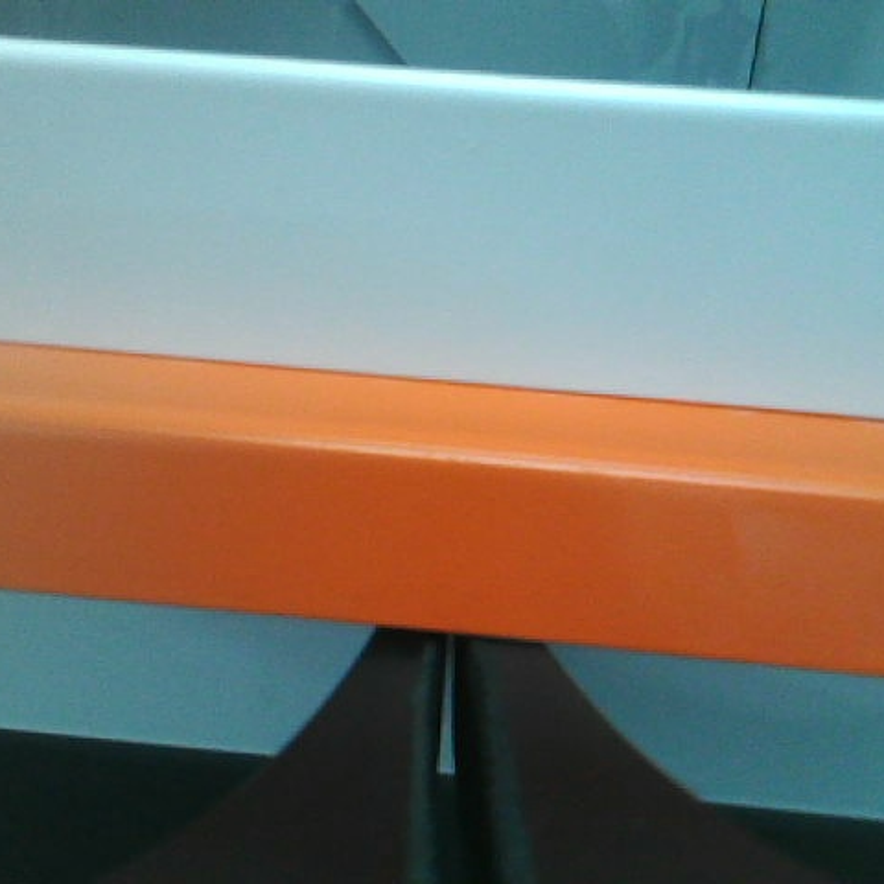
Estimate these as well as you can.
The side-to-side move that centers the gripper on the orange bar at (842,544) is 4 cm right.
